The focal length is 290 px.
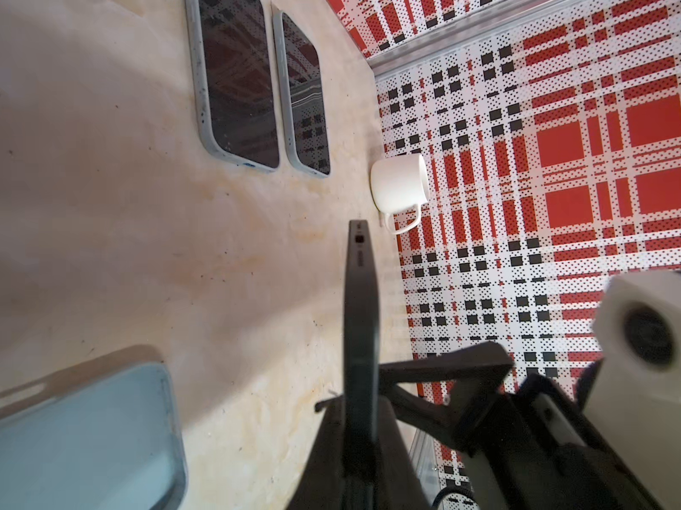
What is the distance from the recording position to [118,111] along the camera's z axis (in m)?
0.155

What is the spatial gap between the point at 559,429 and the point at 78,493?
0.698 ft

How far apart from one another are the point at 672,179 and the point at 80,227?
76.4cm

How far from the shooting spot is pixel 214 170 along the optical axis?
0.677 feet

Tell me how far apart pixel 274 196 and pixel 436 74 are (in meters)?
0.547

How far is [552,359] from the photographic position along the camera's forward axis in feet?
1.815

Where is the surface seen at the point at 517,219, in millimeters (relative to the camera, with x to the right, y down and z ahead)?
(362, -67, 563)

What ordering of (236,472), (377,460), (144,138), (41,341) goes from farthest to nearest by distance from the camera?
(236,472) > (144,138) > (41,341) > (377,460)

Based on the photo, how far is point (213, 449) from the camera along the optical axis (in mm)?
179

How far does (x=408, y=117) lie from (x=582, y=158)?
34.9cm

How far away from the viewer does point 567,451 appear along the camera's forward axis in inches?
4.53

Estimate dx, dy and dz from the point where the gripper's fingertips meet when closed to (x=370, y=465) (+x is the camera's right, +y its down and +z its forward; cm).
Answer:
(0.2, -0.4, -2.7)

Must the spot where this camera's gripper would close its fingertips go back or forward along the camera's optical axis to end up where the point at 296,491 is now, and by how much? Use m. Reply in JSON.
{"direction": "back", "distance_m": 0.034}

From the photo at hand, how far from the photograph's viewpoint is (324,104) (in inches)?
14.80

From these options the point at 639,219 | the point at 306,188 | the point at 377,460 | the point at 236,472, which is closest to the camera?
the point at 377,460

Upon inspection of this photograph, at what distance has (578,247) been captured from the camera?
52.0 centimetres

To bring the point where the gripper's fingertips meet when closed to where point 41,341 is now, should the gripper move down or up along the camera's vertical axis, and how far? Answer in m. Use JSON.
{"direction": "up", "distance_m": 0.018}

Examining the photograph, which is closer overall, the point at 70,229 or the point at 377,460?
the point at 377,460

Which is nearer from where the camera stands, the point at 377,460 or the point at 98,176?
the point at 377,460

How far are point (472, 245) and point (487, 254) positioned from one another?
0.035 meters

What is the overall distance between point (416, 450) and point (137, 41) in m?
0.656

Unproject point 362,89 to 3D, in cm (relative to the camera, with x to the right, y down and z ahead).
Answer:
(4.3, -28.7, 52.7)

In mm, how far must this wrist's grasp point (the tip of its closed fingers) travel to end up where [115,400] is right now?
118

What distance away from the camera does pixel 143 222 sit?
0.160 m

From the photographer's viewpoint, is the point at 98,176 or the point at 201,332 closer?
the point at 98,176

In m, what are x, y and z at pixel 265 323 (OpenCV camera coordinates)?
(-0.058, 0.051, 0.232)

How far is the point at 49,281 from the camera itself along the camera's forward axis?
12.5 cm
